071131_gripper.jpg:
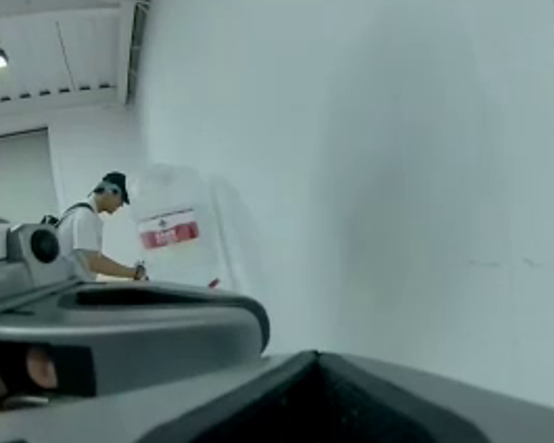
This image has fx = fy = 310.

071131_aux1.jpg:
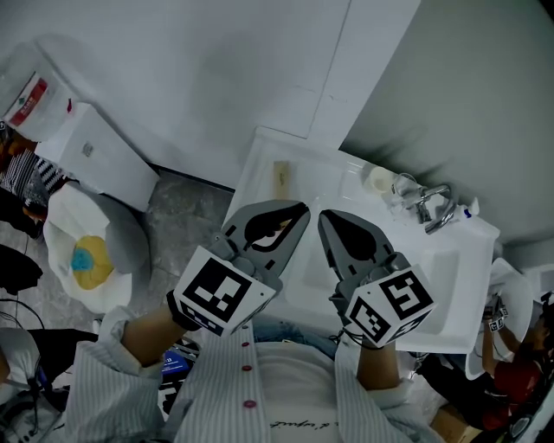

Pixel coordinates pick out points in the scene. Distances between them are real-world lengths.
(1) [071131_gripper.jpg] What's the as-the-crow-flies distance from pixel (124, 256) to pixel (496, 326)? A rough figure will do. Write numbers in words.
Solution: Three hundred forty-three centimetres.
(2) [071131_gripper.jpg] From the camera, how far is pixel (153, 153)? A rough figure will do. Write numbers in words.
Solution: Two hundred forty-two centimetres.
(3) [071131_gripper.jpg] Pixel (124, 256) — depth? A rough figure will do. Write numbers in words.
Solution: Three hundred twenty centimetres.
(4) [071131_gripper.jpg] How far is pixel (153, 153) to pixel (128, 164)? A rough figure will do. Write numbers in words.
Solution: One hundred twenty centimetres.
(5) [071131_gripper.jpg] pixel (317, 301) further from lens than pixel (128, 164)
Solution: No.
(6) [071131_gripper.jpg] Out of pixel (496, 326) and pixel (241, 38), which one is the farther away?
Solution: Pixel (241, 38).
